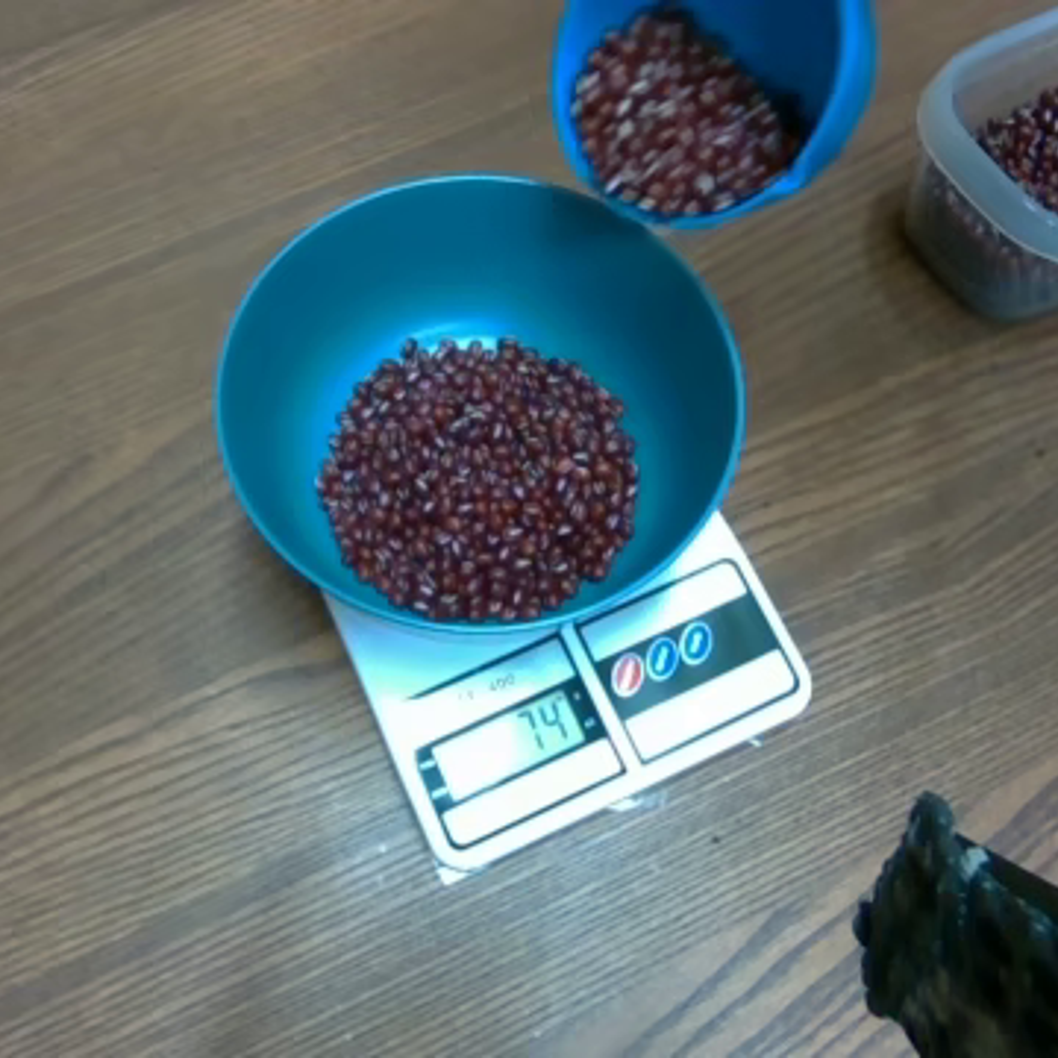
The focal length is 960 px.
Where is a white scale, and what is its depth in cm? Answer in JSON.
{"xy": [542, 721], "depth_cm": 34.4}
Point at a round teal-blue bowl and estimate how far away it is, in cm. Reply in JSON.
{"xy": [456, 260], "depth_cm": 36.1}
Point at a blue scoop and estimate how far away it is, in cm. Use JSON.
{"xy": [803, 42], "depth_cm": 27.0}
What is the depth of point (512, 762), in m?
0.34
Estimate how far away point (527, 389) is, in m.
0.35
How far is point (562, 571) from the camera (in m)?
0.33
